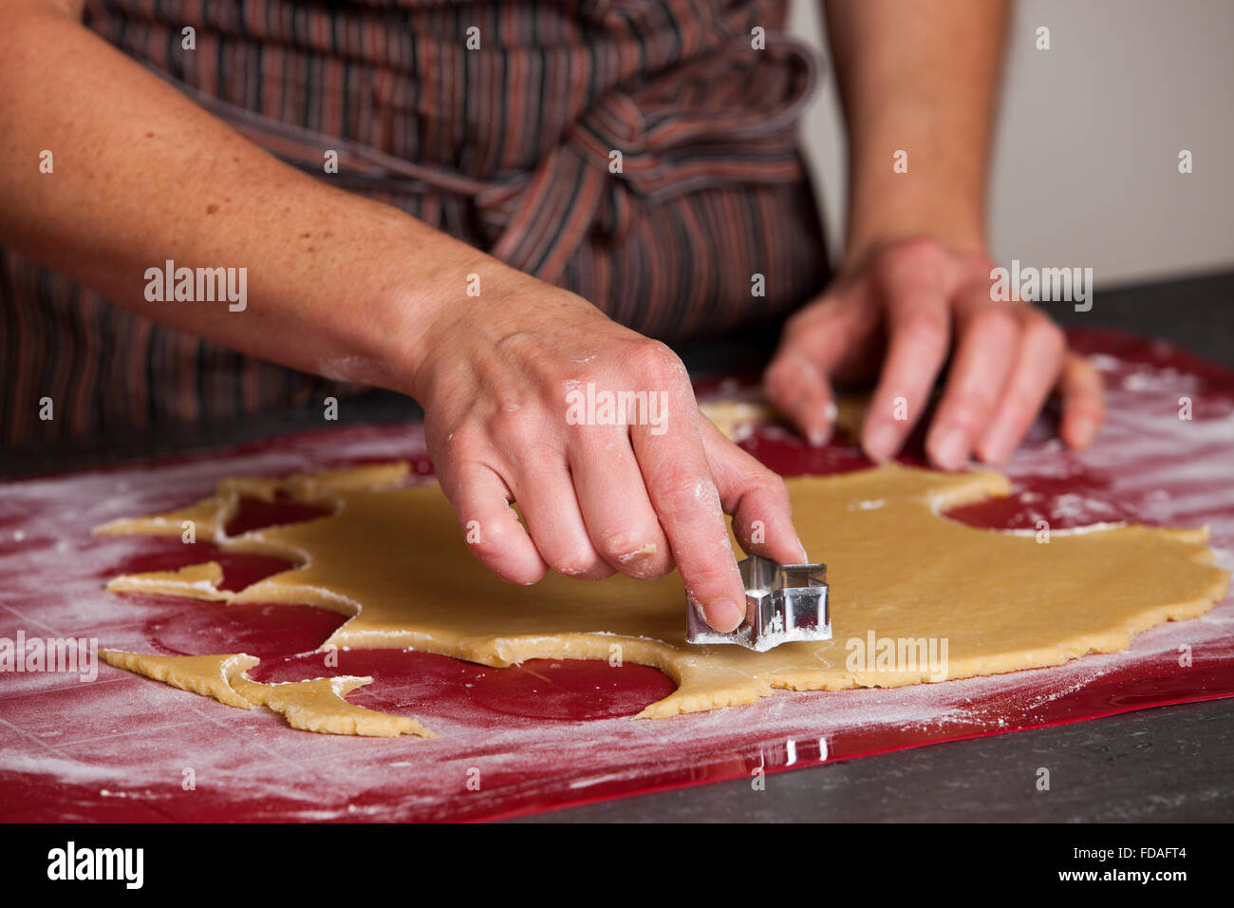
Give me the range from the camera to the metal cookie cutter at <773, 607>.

About 64.0 cm.

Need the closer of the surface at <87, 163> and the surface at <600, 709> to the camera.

The surface at <600, 709>.

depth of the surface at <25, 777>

About 59.6 cm.

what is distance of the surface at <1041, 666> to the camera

About 65.7 cm.

